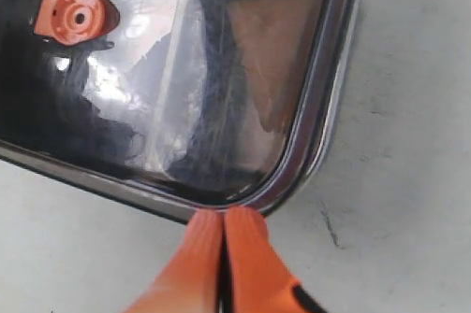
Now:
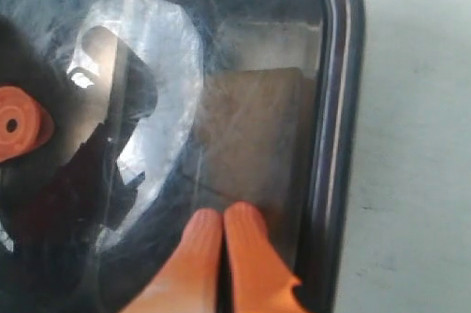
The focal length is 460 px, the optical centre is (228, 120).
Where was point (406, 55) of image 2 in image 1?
out of view
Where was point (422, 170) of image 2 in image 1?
[419, 84]
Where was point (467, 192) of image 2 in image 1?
[451, 101]
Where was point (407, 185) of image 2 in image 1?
[407, 95]
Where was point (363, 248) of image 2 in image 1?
[369, 142]
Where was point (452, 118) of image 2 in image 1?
[446, 46]
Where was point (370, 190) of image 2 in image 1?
[378, 99]
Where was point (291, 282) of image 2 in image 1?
on the gripper
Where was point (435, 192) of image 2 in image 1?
[427, 101]
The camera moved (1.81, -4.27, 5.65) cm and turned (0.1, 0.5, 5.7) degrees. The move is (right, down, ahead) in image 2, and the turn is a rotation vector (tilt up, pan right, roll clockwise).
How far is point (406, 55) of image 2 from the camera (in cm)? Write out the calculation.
In image 1: out of view, so can't triangulate
Depth by eye ≈ 16.8 cm
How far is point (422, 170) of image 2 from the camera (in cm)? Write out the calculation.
In image 1: (419, 84)
Lens distortion: small
Corrected for the turn = (419, 84) rotated by (-0.1, -0.5, -5.7) degrees = (410, 66)
Parallax in y = 66 - 170 = -104 px
Pixels from centre = 66 - 120 = -54 px
Depth = (focal length * move down - pixels from centre * move ahead) / parallax = (460 * (-4.27) - (-54) * 5.65) / (-104) = (-1964.2 - (-305.1)) / (-104) = -1659.1 / (-104) = 16.0 cm
